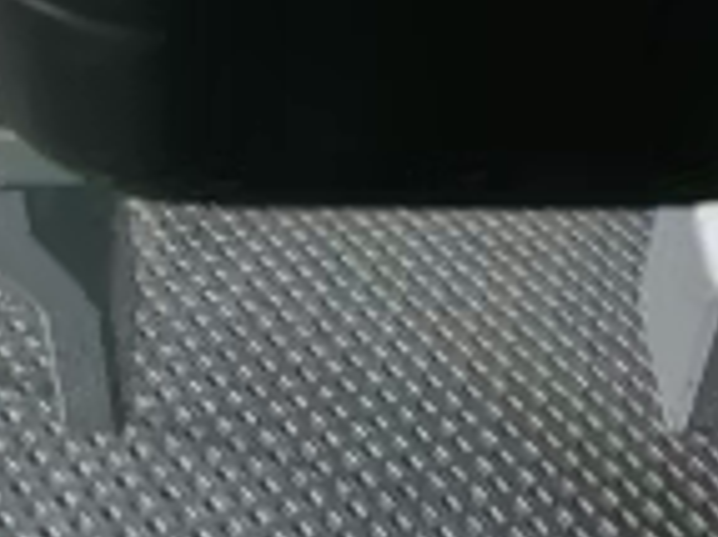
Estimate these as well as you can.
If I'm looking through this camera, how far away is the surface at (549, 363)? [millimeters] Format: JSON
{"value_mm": 775}
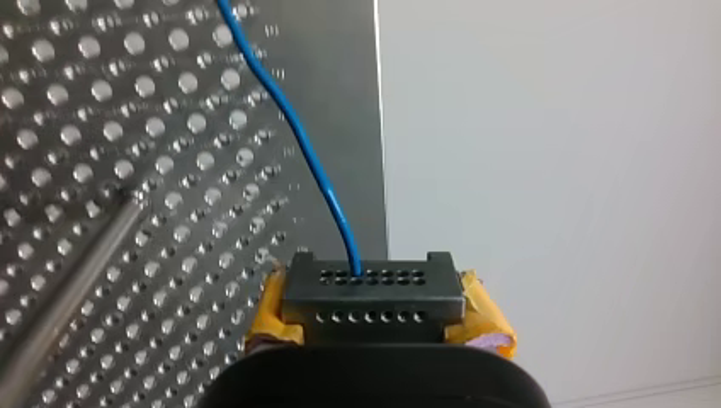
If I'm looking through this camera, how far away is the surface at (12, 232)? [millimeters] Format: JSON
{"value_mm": 266}
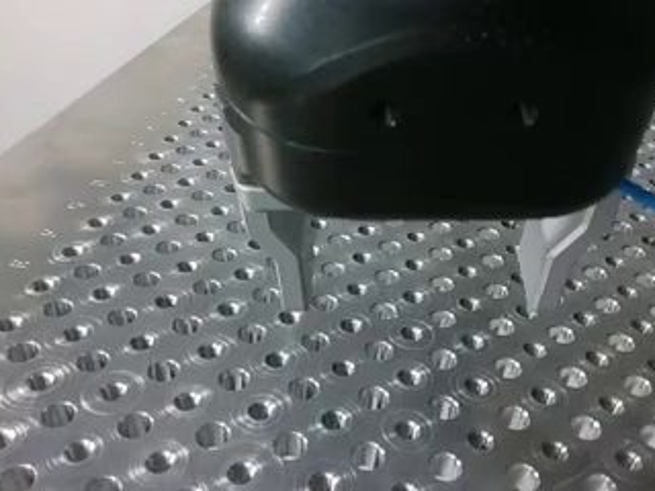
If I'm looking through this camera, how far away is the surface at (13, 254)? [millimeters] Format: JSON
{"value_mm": 222}
